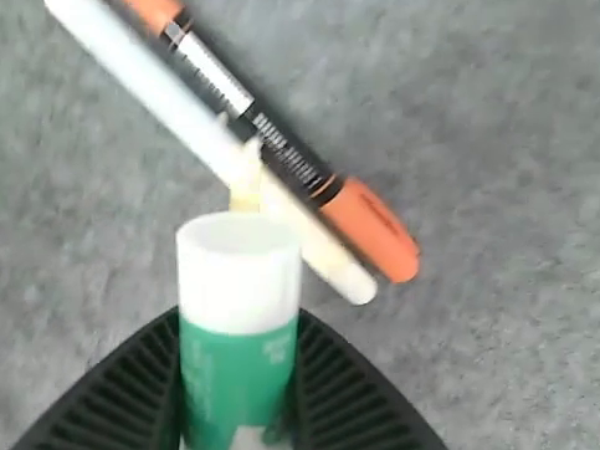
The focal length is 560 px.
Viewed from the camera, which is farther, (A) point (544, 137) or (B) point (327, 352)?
(A) point (544, 137)

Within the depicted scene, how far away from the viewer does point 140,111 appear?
0.175 metres

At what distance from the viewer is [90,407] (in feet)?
0.300

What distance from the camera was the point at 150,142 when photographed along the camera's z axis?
0.177 meters

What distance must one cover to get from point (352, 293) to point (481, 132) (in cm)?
7.0

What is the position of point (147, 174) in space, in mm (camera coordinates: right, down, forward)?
(-49, -16, 179)

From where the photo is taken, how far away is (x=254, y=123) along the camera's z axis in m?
0.180

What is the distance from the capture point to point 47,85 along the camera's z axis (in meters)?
0.169

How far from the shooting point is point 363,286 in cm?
19.4

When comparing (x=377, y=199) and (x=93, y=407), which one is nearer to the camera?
(x=93, y=407)

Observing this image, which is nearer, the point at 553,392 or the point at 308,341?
the point at 308,341

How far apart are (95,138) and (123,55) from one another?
2.7 centimetres

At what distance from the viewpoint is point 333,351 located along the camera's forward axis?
11.2cm

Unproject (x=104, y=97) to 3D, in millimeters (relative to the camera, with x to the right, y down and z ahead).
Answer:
(-61, -40, 172)

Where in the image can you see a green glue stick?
(240, 300)

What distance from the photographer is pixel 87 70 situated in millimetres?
170

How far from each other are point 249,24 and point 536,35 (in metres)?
0.094
